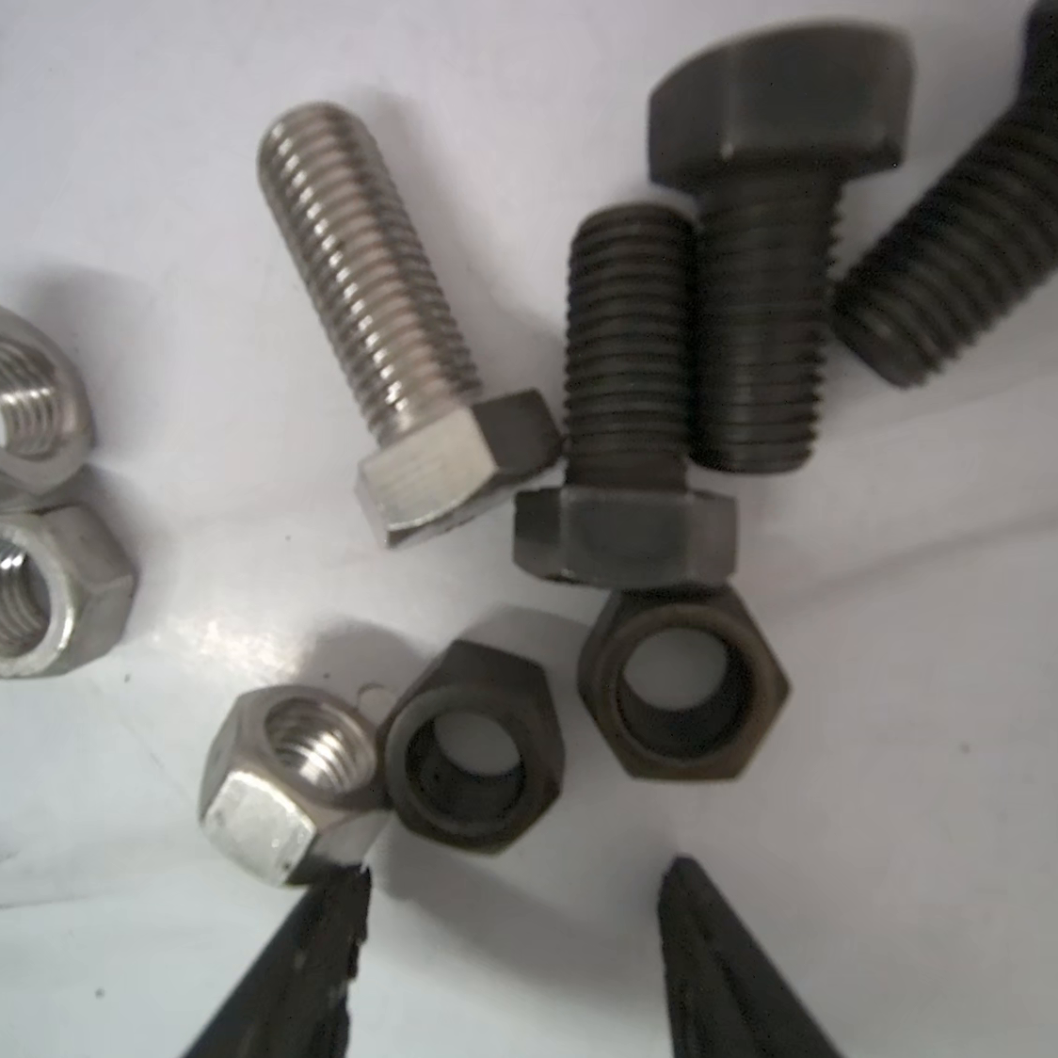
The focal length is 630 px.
**If you number the objects in this photo along a horizontal line so that the black nut at (466, 809) gets a smaller number than the matching nut at (33, 578), do you start counting from the right or left?**
right

**Sweeping the matching nut at (33, 578) closer to the black nut at (466, 809): fingers go on which side of the matching nut at (33, 578), left or right, in the camera view?**
left

**If the image is revealed gradually from the bottom up, which of the matching nut at (33, 578) or the black nut at (466, 809) appears last?**
the matching nut

